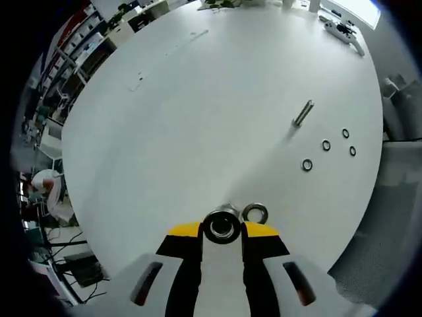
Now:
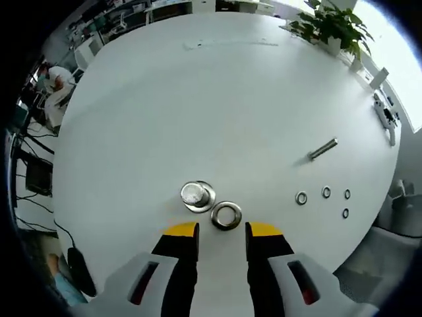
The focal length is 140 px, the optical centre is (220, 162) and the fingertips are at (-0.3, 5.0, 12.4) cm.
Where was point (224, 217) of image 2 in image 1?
[254, 218]
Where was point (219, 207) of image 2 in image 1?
[246, 212]
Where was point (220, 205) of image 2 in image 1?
[246, 210]
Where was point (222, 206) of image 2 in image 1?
[248, 210]
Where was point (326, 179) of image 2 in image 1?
[320, 133]
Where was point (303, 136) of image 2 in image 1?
[279, 107]
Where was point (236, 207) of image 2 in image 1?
[259, 205]
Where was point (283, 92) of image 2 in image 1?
[239, 76]
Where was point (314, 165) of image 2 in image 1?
[303, 127]
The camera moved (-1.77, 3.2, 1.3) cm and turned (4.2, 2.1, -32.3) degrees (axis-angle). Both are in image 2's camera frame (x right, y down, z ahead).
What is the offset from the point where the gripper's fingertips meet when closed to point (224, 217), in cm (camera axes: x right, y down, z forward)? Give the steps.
Same point in image 1: (254, 218)
Lens distortion: too large to triangulate
Depth ≈ 15.8 cm
Right of the camera ≈ 0.5 cm
Down from the camera ≈ 6.6 cm
Offset = (right, down, depth) - fingertips = (0.5, 6.6, 15.8) - (-0.3, 5.0, 12.4) = (0.8, 1.6, 3.4) cm
If I closed now, would that point be between the fingertips? no
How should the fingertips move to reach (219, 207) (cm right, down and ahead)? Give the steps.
Same point in image 1: (246, 212)
Lens distortion: too large to triangulate
Depth ≈ 16.0 cm
Right of the camera ≈ -0.1 cm
Down from the camera ≈ 5.3 cm
Offset = (right, down, depth) - fingertips = (-0.1, 5.3, 16.0) - (-0.3, 5.0, 12.4) = (0.2, 0.3, 3.6) cm
If I closed now, would that point be between the fingertips? no
